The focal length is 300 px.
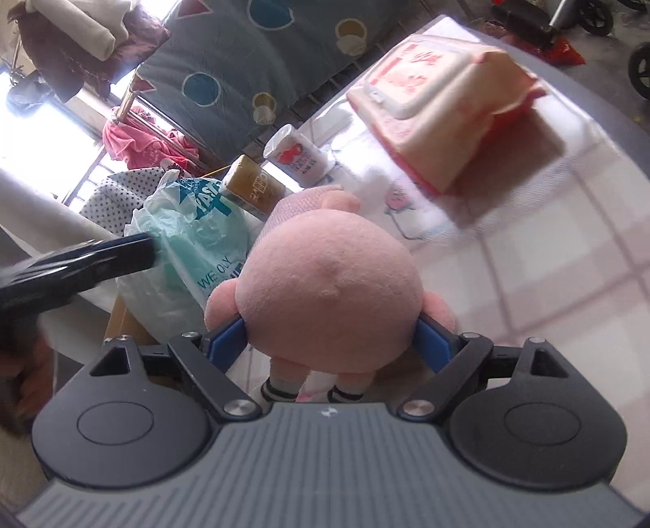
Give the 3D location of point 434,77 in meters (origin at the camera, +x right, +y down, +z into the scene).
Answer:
(0.075, -0.129, 0.183)

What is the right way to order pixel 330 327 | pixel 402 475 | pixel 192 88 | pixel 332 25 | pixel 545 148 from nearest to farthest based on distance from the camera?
1. pixel 402 475
2. pixel 330 327
3. pixel 545 148
4. pixel 332 25
5. pixel 192 88

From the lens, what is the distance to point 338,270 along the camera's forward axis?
10.7 cm

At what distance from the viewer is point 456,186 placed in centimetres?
19.4

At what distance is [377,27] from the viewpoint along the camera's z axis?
102.7cm

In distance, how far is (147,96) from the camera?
1451mm

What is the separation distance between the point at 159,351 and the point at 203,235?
21.9cm

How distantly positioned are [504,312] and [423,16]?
1.452 meters

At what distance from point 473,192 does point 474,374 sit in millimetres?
145

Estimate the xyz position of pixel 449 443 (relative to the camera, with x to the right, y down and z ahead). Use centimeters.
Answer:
(2.3, 3.7, 4.7)

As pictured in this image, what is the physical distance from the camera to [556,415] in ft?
0.150

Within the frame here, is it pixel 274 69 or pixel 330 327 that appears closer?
pixel 330 327

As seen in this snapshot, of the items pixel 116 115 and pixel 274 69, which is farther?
pixel 116 115

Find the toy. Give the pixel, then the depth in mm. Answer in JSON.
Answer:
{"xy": [331, 301], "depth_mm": 105}

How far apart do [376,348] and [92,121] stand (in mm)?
2860

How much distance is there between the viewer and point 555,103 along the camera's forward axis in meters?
0.153

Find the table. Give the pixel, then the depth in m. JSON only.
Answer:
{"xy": [569, 260], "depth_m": 0.119}

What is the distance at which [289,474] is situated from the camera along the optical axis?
0.041 meters

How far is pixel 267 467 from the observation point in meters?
0.042
